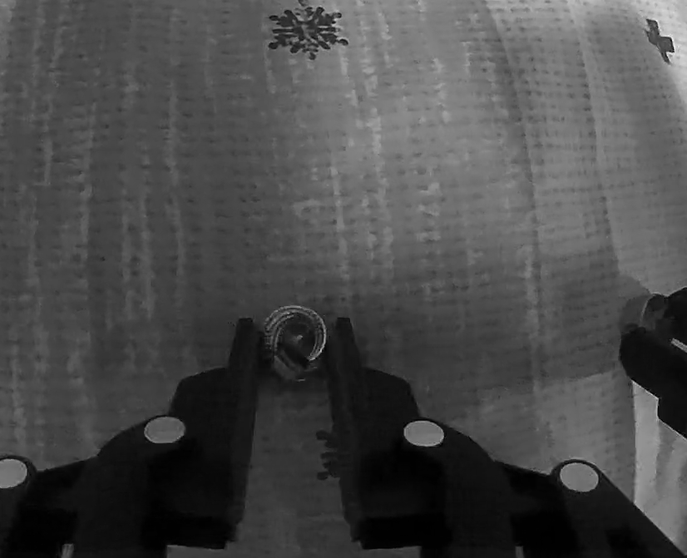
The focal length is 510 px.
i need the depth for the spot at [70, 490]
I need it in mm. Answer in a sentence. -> The distance between the lens and the spot at [70, 490] is 69 mm.
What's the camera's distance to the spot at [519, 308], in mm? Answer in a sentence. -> The camera is separated from the spot at [519, 308] by 136 mm.
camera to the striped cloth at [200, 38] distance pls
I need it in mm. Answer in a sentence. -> In camera coordinates, the striped cloth at [200, 38] has a depth of 125 mm.
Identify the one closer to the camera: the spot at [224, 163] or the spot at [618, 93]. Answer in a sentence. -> From the camera's viewpoint, the closer of the spot at [224, 163] and the spot at [618, 93] is the spot at [224, 163].
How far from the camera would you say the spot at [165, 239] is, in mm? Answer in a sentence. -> Seen from the camera, the spot at [165, 239] lies at a depth of 119 mm.
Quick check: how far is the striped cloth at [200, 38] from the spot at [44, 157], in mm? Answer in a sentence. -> Taking depth into account, the striped cloth at [200, 38] and the spot at [44, 157] are 54 mm apart.
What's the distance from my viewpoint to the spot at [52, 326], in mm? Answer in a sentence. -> The depth of the spot at [52, 326] is 109 mm.
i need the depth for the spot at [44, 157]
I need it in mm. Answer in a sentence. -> Along the camera's viewing axis, the spot at [44, 157] is 113 mm out.
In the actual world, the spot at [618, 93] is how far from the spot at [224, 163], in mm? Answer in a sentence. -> The distance separating the spot at [618, 93] and the spot at [224, 163] is roughly 132 mm.
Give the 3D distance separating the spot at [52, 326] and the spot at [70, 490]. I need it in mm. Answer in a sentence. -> The spot at [70, 490] lies at a distance from the spot at [52, 326] of about 53 mm.
